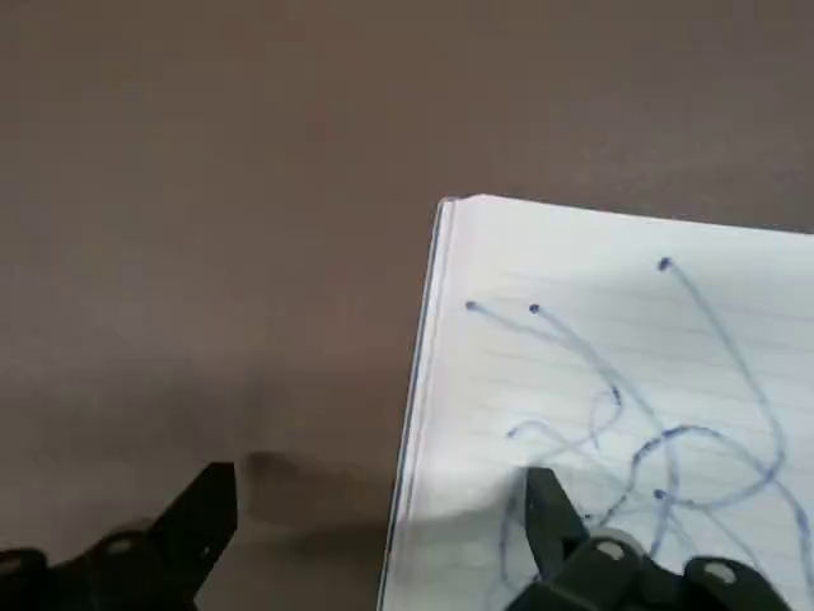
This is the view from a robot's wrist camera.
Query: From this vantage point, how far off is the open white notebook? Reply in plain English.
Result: About 14.2 cm from the camera.
